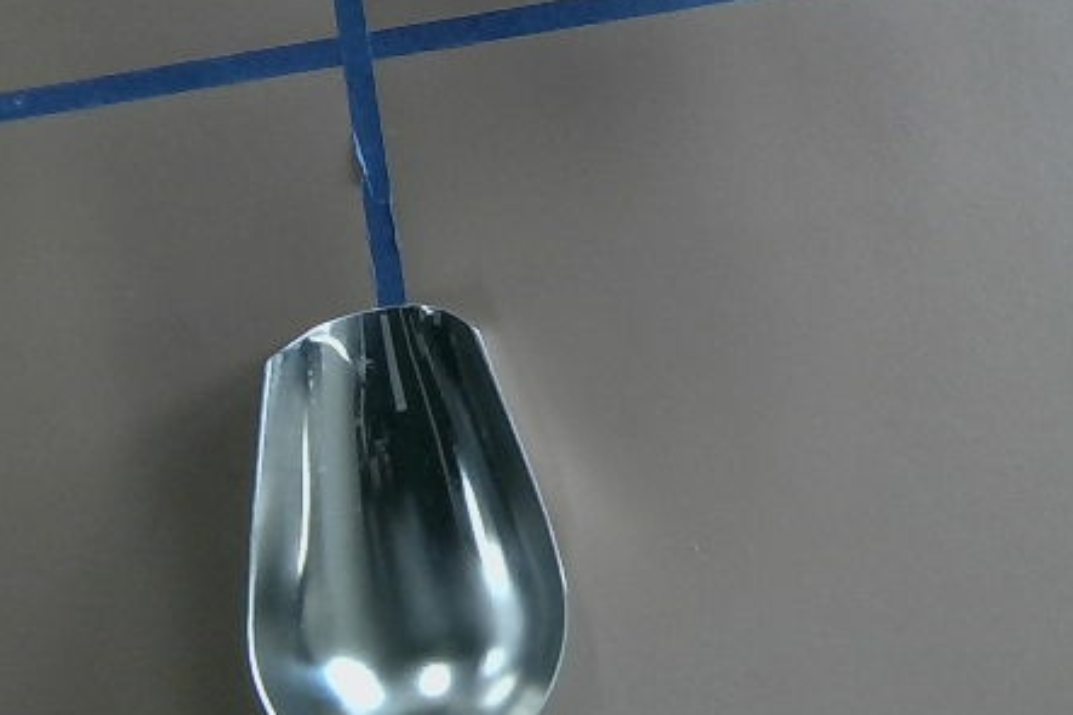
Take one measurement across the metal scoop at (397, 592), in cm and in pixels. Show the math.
Actual span ≈ 9.6 cm
Edge pixels: (250, 592), (563, 592)
Span in pixels = 563 - 250 = 313 px
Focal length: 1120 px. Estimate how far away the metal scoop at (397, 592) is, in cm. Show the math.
Distance = focal length · actual span / span in pixels = 1120 · 9.6 / 313 = 34.4 cm
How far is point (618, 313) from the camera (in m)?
0.378
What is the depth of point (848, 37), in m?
0.378
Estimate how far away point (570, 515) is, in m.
0.378
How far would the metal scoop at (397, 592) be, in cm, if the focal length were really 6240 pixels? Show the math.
Distance = focal length · actual span / span in pixels = 6240 · 9.6 / 313 = 191.4 cm
